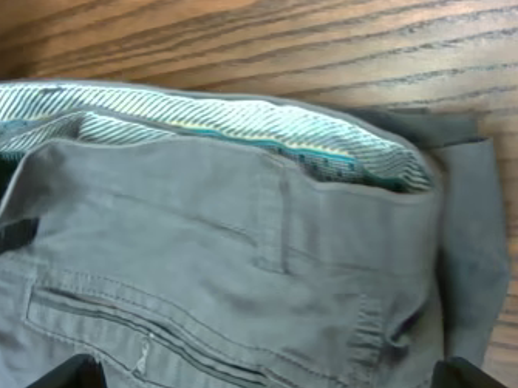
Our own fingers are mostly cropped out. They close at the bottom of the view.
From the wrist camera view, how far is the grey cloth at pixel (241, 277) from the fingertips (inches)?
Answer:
Approximately 5.5 inches.
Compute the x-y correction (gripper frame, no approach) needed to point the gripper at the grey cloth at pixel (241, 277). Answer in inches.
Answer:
0.5 inches to the left, 2.3 inches down.
